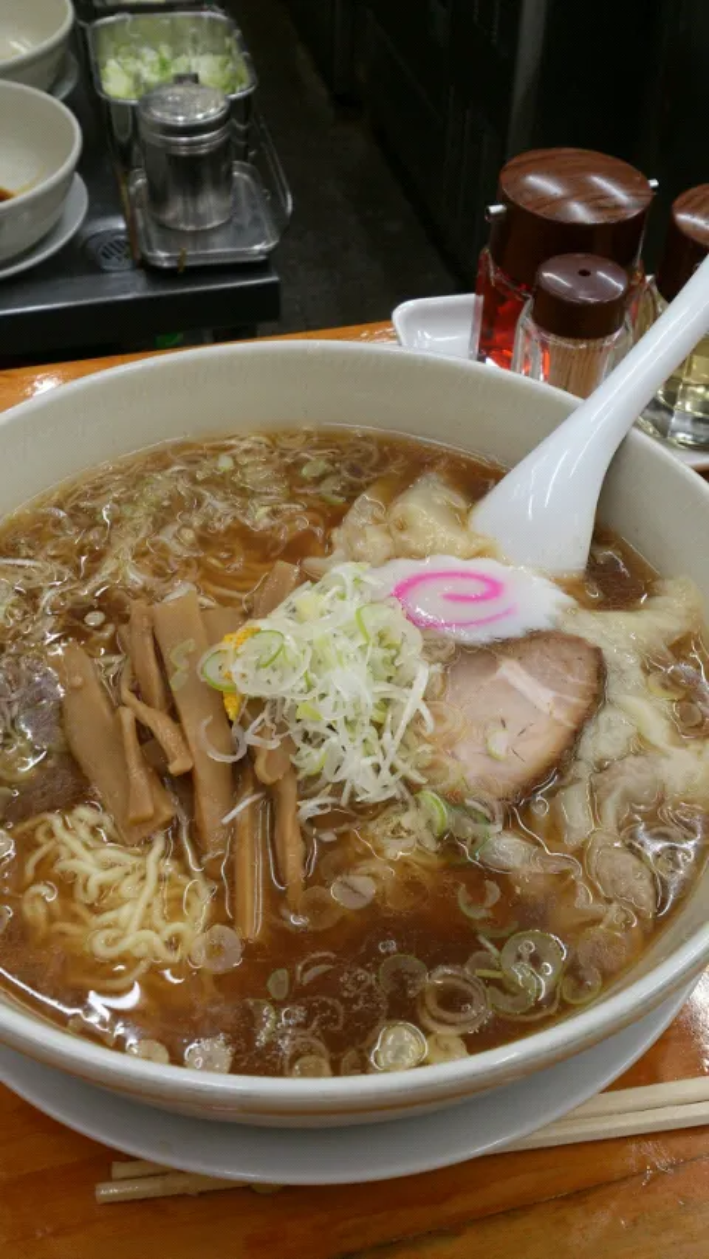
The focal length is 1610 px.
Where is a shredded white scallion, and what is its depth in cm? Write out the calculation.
Location: (338, 685)
Endpoints: (309, 585), (371, 800)
Size in the image = sqrt((371 - 309)^2 + (800 - 585)^2) = 224 px
Physical size ≈ 7.4 cm
Depth = focal length * physical size / size in the image = 1610 * 7.4 / 224 = 53.2 cm
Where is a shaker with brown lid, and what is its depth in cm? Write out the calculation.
Location: (553, 229)
Endpoints: (477, 356), (619, 160)
Size in the image = sqrt((619 - 477)^2 + (356 - 160)^2) = 242 px
Physical size ≈ 10.0 cm
Depth = focal length * physical size / size in the image = 1610 * 10.0 / 242 = 66.5 cm
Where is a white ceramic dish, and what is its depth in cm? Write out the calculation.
Location: (436, 325)
Endpoints: (392, 322), (471, 325)
Size in the image = sqrt((471 - 392)^2 + (325 - 322)^2) = 79 px
Physical size ≈ 3.7 cm
Depth = focal length * physical size / size in the image = 1610 * 3.7 / 79 = 75.4 cm
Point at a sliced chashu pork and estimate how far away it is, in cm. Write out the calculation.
Location: (523, 709)
Endpoints: (470, 785), (573, 635)
Size in the image = sqrt((573 - 470)^2 + (785 - 635)^2) = 182 px
Physical size ≈ 6.2 cm
Depth = focal length * physical size / size in the image = 1610 * 6.2 / 182 = 54.8 cm
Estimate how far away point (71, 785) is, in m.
0.54
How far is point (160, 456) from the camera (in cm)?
64.3
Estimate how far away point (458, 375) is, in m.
0.62
